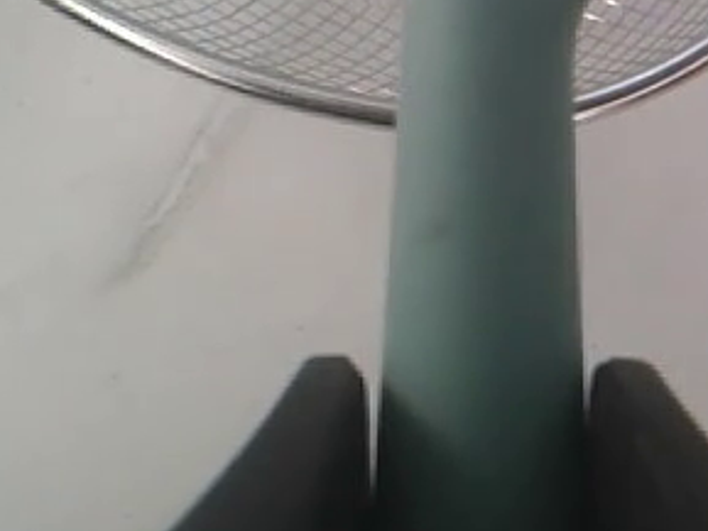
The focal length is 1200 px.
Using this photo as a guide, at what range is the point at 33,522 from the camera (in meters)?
0.351

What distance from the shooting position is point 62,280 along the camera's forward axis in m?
0.353

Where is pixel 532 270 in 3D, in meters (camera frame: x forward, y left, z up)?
(0.111, -0.017, -0.001)

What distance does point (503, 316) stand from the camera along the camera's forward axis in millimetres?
109

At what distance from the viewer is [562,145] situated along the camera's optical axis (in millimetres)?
118

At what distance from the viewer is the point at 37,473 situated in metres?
0.351

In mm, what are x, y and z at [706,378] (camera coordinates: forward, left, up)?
(303, -89, -29)

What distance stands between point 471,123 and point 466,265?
0.048ft

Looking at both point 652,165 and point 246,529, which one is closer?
point 246,529

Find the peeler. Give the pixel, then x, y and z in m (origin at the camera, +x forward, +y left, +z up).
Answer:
[483, 346], at (0.108, -0.012, -0.007)

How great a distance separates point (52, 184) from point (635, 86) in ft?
0.580

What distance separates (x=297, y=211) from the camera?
0.334 m

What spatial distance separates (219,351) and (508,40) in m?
0.231

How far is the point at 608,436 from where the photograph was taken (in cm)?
9.9

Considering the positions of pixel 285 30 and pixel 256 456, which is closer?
pixel 256 456

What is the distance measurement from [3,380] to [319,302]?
94mm

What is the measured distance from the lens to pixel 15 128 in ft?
1.181

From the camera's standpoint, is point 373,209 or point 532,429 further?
point 373,209
